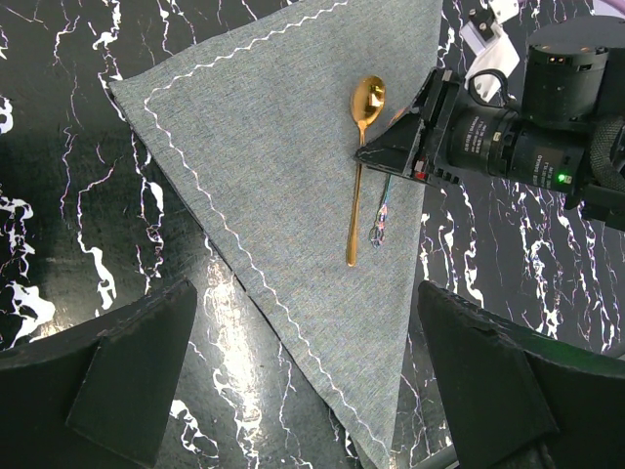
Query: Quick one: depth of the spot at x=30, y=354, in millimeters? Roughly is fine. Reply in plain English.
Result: Around 72 mm.
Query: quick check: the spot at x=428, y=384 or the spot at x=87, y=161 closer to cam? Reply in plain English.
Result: The spot at x=87, y=161 is closer to the camera.
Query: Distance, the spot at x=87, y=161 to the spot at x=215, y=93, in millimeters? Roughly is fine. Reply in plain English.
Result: Straight line: 128 mm.
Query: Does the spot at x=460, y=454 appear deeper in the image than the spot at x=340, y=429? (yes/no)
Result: no
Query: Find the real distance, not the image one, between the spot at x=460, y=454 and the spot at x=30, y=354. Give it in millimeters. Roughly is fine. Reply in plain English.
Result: Roughly 111 mm.
